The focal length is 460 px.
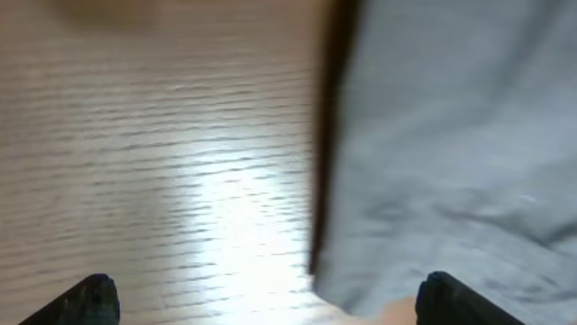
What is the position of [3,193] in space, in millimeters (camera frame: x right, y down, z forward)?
(-106, 11, 168)

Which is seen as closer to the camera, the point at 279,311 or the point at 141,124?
the point at 141,124

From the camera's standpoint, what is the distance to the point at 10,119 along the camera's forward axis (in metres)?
0.157

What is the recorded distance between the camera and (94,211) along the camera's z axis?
181mm

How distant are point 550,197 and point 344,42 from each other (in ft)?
0.435

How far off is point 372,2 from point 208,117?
0.249 ft

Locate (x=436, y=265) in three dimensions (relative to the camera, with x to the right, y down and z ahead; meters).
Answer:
(0.071, 0.049, 0.228)

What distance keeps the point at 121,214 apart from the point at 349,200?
3.82 inches

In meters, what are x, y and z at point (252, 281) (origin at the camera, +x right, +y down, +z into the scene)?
(-0.017, 0.055, 0.217)

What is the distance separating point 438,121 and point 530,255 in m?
0.088

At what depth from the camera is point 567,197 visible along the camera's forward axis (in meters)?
0.228

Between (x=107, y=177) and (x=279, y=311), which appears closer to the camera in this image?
(x=107, y=177)

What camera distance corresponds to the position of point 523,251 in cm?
23.3

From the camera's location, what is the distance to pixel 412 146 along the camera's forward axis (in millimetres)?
206

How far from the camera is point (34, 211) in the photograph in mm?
175

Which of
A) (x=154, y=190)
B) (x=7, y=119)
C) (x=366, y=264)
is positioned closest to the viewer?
(x=7, y=119)

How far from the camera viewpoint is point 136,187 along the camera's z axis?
0.594 ft

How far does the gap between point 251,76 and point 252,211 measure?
6.0cm

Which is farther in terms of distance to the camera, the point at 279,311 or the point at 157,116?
the point at 279,311

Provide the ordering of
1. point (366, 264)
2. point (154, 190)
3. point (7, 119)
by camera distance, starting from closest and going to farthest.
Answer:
point (7, 119)
point (154, 190)
point (366, 264)

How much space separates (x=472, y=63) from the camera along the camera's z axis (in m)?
0.195

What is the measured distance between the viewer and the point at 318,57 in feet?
0.579

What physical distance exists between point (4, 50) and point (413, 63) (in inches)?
5.93
